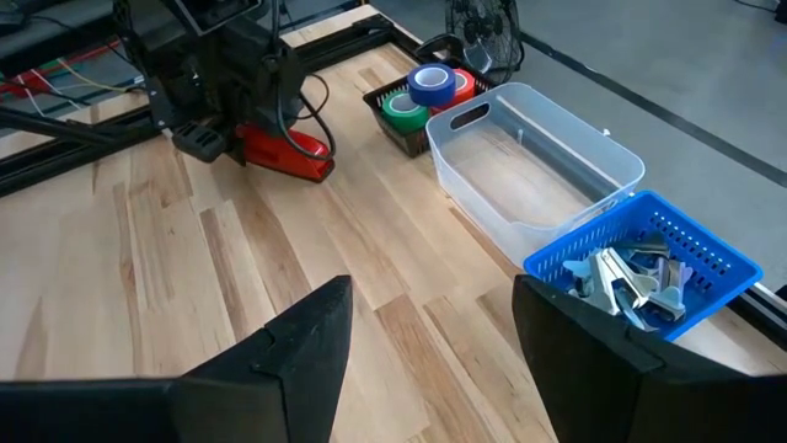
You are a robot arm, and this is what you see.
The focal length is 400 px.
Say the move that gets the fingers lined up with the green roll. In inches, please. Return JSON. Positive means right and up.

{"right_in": -0.2, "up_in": 0.2}

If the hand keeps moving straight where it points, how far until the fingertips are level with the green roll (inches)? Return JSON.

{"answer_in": 16.9}

